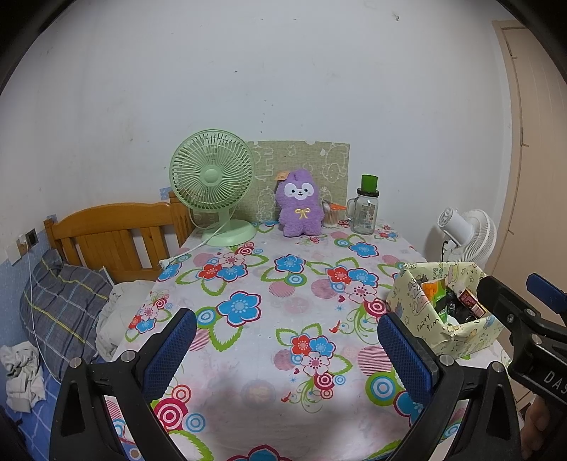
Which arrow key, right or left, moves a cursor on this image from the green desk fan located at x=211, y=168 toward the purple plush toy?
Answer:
right
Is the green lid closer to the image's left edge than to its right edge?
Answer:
no
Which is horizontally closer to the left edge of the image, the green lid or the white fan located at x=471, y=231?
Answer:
the green lid
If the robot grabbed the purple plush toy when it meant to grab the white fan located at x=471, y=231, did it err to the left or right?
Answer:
left
